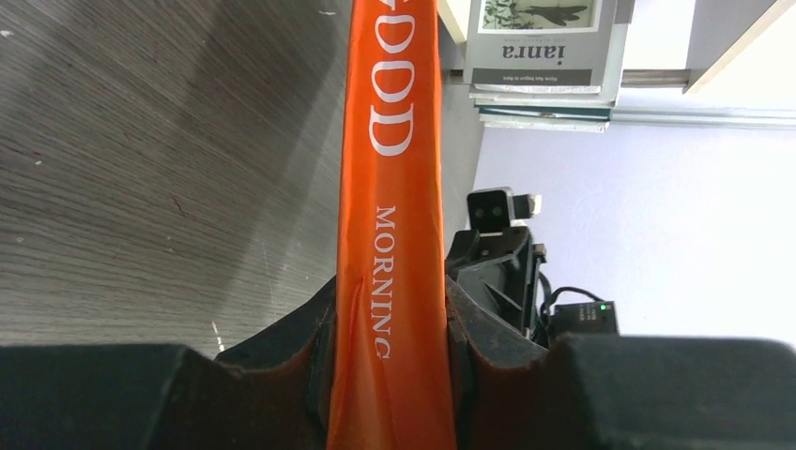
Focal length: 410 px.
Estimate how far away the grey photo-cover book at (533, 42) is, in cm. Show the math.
Physical size ≈ 15.2 cm
Edges: (468, 40), (609, 46)
Size in pixels = sqrt((609 - 468)^2 + (46 - 40)^2) = 141 px
Depth = focal length * physical size / size in pixels = 410 * 15.2 / 141 = 44.2 cm
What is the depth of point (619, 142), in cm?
89.9
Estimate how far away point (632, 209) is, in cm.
85.0
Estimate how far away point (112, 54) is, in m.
0.174
